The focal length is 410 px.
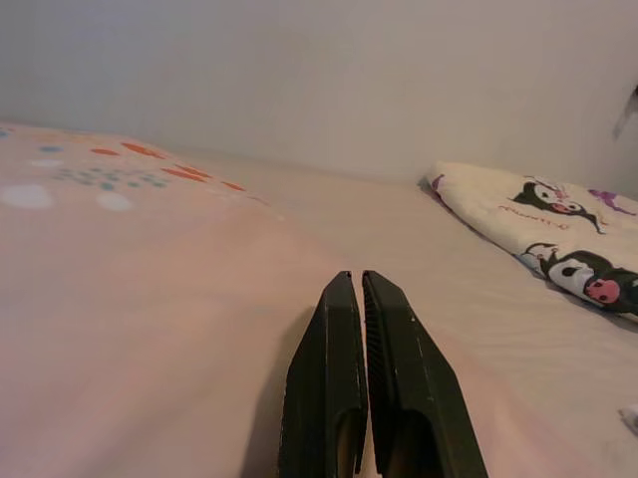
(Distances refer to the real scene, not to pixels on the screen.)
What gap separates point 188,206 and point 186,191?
0.075ft

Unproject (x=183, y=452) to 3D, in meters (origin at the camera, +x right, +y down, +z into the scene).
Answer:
(-0.027, 0.043, 0.080)

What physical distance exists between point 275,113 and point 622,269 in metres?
0.710

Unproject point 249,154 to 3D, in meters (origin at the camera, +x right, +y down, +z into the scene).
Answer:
(-0.152, -0.179, 0.896)

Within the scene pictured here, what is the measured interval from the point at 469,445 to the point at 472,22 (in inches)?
40.34

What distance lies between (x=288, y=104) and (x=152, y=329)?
0.827m

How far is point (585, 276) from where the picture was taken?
2.191 ft

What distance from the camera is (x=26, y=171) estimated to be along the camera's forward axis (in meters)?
0.193

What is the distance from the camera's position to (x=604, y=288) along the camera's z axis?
642 mm

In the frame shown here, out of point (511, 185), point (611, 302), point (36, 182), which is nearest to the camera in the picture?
point (36, 182)

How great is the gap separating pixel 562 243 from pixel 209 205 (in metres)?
0.760

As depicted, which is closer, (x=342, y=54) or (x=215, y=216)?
(x=215, y=216)

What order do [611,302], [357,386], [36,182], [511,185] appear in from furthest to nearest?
[511,185] → [611,302] → [36,182] → [357,386]

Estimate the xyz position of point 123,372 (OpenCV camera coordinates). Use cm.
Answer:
(-4.4, 3.1, 9.0)

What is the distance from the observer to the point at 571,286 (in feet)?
2.231

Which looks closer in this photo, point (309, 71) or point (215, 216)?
point (215, 216)

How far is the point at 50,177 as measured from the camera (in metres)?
0.187

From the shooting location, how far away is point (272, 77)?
2.747ft

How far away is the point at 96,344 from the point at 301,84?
83.9cm

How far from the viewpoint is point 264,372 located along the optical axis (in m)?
0.097

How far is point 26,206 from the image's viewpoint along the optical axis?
0.153 metres

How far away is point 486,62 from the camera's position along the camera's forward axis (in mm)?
949

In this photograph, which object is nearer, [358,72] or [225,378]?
[225,378]
